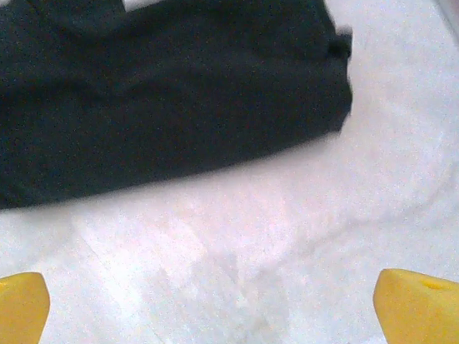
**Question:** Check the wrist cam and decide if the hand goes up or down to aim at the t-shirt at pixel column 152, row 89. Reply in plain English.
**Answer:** To point straight at the t-shirt at pixel column 152, row 89, the robot's hand shifts in its camera picture up.

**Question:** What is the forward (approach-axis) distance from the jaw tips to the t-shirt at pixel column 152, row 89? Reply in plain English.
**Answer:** Only counting the approach direction, the t-shirt at pixel column 152, row 89 is forward of the fingertip plane by 12 cm.

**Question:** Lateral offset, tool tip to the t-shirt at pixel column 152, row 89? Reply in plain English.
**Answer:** The sideways correction needed to align the end effector with the t-shirt at pixel column 152, row 89 is 3 cm left.

